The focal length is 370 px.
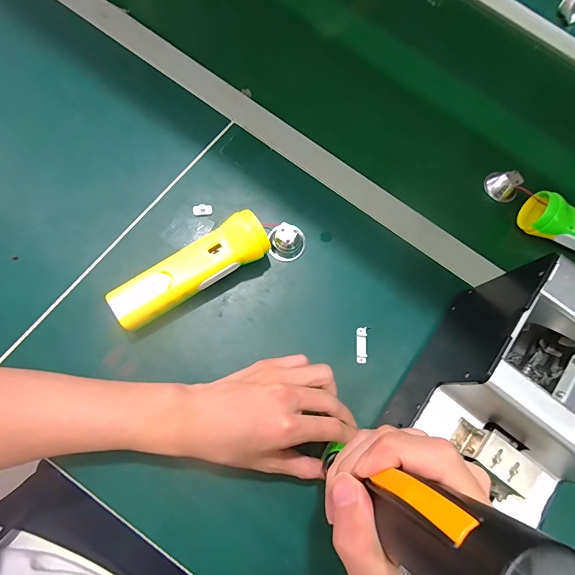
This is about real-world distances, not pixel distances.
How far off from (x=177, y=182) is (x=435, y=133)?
3.246ft

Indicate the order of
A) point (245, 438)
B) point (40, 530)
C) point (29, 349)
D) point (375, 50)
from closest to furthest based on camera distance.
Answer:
point (245, 438) → point (29, 349) → point (40, 530) → point (375, 50)

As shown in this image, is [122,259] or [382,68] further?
[382,68]

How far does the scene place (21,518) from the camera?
0.40 meters

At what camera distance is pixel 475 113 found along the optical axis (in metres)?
1.04

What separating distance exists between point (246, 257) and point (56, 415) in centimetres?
20.9

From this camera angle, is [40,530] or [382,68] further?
[382,68]

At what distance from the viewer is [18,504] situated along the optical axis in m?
0.43

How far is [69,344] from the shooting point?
14.36 inches

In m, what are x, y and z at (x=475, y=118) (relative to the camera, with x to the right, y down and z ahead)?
(0.535, -0.482, 1.049)

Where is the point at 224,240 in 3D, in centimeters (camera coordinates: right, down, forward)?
(-6.4, -4.7, 37.0)

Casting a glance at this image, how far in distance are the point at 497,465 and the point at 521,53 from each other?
1.03 metres

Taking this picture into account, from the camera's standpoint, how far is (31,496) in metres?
0.43

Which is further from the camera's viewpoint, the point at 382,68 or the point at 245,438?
the point at 382,68

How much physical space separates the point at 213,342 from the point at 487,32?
1.04 m

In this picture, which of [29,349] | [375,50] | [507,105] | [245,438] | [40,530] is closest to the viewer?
[245,438]

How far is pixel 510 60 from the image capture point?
0.92 metres

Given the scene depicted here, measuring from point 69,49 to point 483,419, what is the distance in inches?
25.45

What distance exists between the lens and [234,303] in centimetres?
39.3

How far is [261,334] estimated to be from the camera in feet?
1.27

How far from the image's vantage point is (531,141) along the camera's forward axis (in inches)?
38.67

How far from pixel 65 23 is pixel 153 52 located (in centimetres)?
11.5

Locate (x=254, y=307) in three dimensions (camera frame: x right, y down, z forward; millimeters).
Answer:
(-36, 22, 394)
